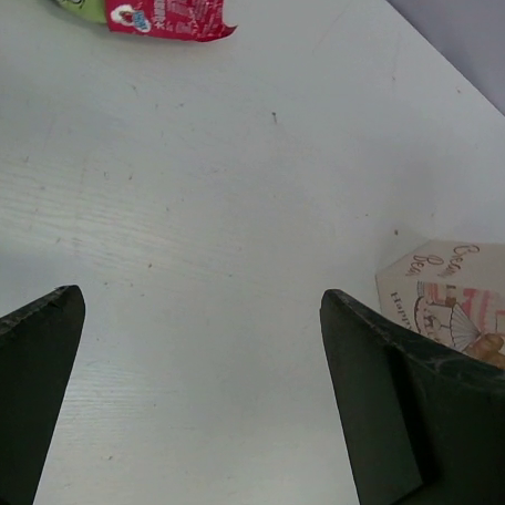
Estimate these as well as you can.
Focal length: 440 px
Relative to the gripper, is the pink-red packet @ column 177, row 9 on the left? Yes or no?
Yes.
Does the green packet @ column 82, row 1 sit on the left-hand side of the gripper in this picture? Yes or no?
Yes.
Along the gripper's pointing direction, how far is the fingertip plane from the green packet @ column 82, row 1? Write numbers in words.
Twenty centimetres.
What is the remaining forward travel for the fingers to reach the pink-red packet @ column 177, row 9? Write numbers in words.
Twenty-two centimetres.
